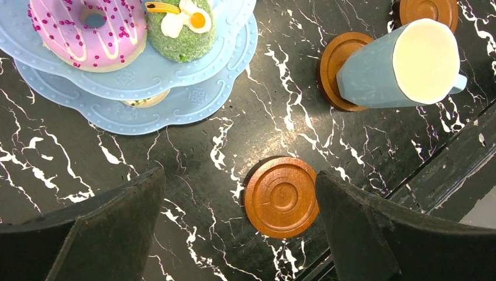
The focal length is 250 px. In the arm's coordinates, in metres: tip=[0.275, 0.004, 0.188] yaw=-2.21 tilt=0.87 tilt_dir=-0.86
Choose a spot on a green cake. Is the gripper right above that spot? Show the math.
Green cake: pixel (183, 49)
Spot straight below the gripper: (206, 151)
Offset right in the image: about -0.031 m
Offset up in the image: about 0.087 m
Image right, in the arm's axes = (cos(yaw), sin(yaw)) = (cos(-2.21), sin(-2.21)) = (-0.597, -0.803)
Image up, in the arm's axes = (-sin(yaw), cos(yaw)) = (0.803, -0.597)
Move = offset right * image right + offset up * image up = -0.031 * (-0.597, -0.803) + 0.087 * (0.803, -0.597) = (0.088, -0.027) m
Goal = tip + move = (0.275, 0.004) + (0.088, -0.027) = (0.363, -0.023) m
Length of the move = sqrt(0.088^2 + (-0.027)^2) = 0.092 m
Lined up (within 0.02 m)? 0.092 >= 0.02, so no
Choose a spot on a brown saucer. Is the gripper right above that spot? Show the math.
Brown saucer: pixel (281, 207)
Spot straight below the gripper: (206, 151)
Offset right in the image: about 0.100 m
Offset up in the image: about -0.075 m
Image right, in the arm's axes = (cos(yaw), sin(yaw)) = (cos(-2.21), sin(-2.21)) = (-0.597, -0.803)
Image up, in the arm's axes = (-sin(yaw), cos(yaw)) = (0.803, -0.597)
Move = offset right * image right + offset up * image up = 0.100 * (-0.597, -0.803) + (-0.075) * (0.803, -0.597) = (-0.120, -0.036) m
Goal = tip + move = (0.275, 0.004) + (-0.120, -0.036) = (0.155, -0.032) m
Length of the move = sqrt((-0.120)^2 + (-0.036)^2) = 0.125 m
Lined up (within 0.02 m)? 0.125 >= 0.02, so no
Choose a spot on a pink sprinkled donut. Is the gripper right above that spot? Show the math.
Pink sprinkled donut: pixel (99, 49)
Spot straight below the gripper: (206, 151)
Offset right in the image: about -0.085 m
Offset up in the image: about 0.078 m
Image right, in the arm's axes = (cos(yaw), sin(yaw)) = (cos(-2.21), sin(-2.21)) = (-0.597, -0.803)
Image up, in the arm's axes = (-sin(yaw), cos(yaw)) = (0.803, -0.597)
Move = offset right * image right + offset up * image up = -0.085 * (-0.597, -0.803) + 0.078 * (0.803, -0.597) = (0.113, 0.022) m
Goal = tip + move = (0.275, 0.004) + (0.113, 0.022) = (0.388, 0.026) m
Length of the move = sqrt(0.113^2 + 0.022^2) = 0.115 m
Lined up (within 0.02 m)? 0.115 >= 0.02, so no
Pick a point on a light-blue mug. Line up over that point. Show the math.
Light-blue mug: pixel (398, 73)
Spot straight below the gripper: (206, 151)
Offset right in the image: about 0.168 m
Offset up in the image: about 0.081 m
Image right, in the arm's axes = (cos(yaw), sin(yaw)) = (cos(-2.21), sin(-2.21)) = (-0.597, -0.803)
Image up, in the arm's axes = (-sin(yaw), cos(yaw)) = (0.803, -0.597)
Move = offset right * image right + offset up * image up = 0.168 * (-0.597, -0.803) + 0.081 * (0.803, -0.597) = (-0.035, -0.183) m
Goal = tip + move = (0.275, 0.004) + (-0.035, -0.183) = (0.240, -0.179) m
Length of the move = sqrt((-0.035)^2 + (-0.183)^2) = 0.186 m
Lined up before moving (within 0.02 m)? 0.186 >= 0.02, so no
